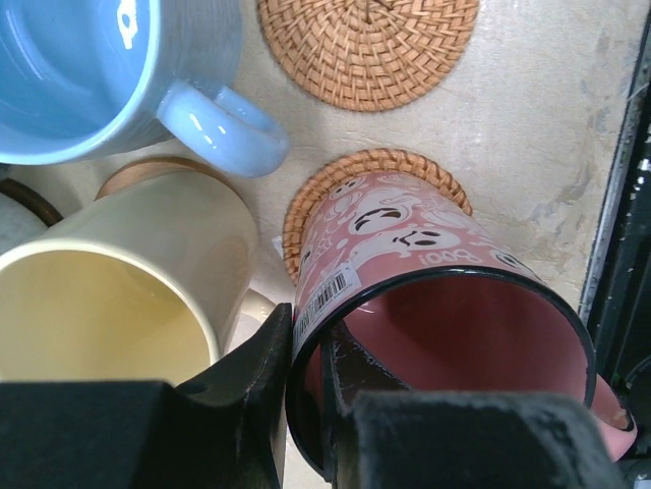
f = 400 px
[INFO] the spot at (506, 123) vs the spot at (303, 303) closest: the spot at (303, 303)
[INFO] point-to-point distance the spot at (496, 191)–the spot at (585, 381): 12.6 centimeters
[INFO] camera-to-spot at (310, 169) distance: 20.9 centimeters
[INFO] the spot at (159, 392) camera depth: 3.7 centimeters
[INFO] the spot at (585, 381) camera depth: 11.3 centimeters
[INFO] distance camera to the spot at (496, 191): 21.6 centimeters
